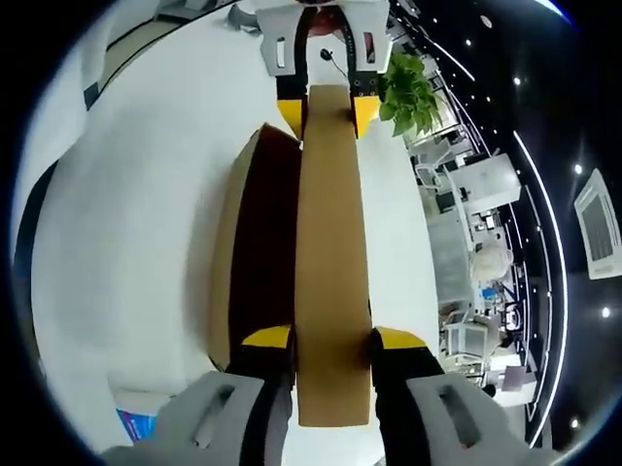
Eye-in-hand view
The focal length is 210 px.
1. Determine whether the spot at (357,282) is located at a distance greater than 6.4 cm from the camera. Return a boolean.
True
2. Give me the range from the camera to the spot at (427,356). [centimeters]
Its depth is about 7.0 cm.
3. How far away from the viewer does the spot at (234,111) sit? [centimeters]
It's about 30.3 cm away.
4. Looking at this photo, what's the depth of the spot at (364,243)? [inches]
The depth is 4.8 in.
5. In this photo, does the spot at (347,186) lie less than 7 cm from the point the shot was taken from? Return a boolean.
False
